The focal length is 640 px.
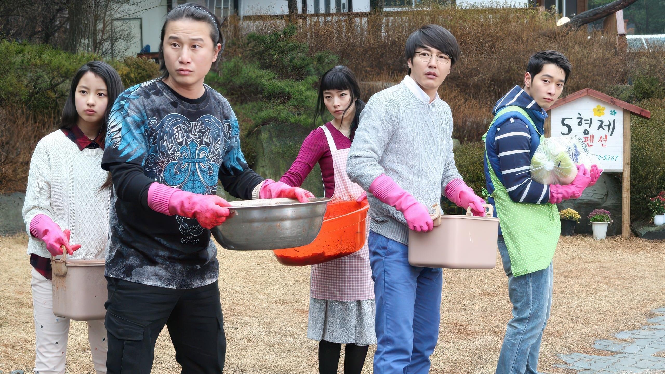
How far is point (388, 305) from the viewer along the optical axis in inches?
101

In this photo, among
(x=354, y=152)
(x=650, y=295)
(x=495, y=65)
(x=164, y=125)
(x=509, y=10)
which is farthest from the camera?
(x=509, y=10)

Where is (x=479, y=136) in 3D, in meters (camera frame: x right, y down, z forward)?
(2.74, -0.94, 11.85)

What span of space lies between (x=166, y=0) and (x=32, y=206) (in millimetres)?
18725

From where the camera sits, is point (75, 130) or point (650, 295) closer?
point (75, 130)

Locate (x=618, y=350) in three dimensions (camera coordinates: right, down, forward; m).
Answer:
(1.99, 1.14, 4.44)

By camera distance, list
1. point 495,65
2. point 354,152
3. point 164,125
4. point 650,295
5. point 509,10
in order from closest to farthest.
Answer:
point 164,125 → point 354,152 → point 650,295 → point 495,65 → point 509,10

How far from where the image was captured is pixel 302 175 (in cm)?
353

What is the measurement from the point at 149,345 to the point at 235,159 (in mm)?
742

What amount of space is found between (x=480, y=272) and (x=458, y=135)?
16.2ft

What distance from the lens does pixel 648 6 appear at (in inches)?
1484

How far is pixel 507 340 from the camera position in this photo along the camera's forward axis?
304cm

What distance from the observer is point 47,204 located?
9.25 ft

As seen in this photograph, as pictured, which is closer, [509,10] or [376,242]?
[376,242]

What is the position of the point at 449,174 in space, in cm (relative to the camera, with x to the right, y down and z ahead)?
(55, -6, 298)

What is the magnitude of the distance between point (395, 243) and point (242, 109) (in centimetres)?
839

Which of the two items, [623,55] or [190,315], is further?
[623,55]

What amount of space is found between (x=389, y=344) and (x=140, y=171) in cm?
119

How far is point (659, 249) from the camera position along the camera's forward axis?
839cm

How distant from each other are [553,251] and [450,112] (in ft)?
2.72

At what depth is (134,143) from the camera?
2.04m

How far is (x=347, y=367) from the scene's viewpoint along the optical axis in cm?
335

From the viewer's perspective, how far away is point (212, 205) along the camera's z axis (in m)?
1.88
